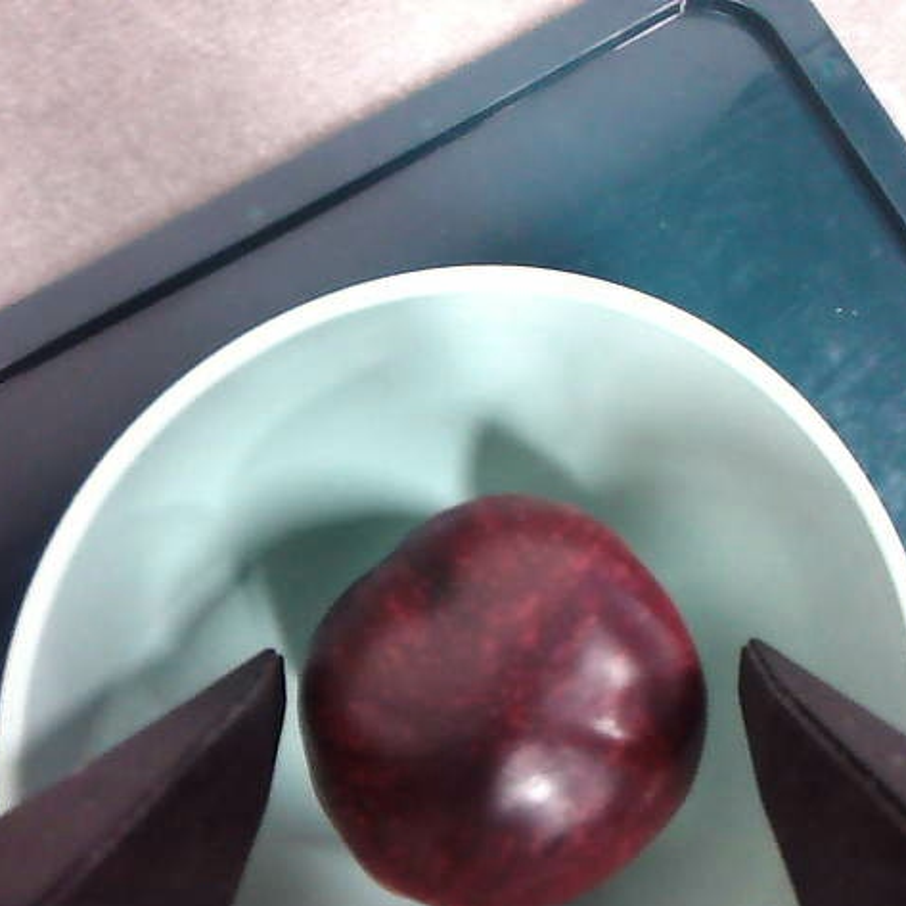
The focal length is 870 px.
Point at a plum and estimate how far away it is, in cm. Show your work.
Position in the image: (502, 702)
Opposite edges: (346, 845), (658, 582)
Apparent size = √((658 − 346)² + (845 − 582)²) = 408 px
Physical size ≈ 5.5 cm
Distance from the camera = focal length × physical size / apparent size = 870 × 5.5 / 408 = 11.7 cm
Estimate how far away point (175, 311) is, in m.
0.170
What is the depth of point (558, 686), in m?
0.108
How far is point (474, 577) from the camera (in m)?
0.117
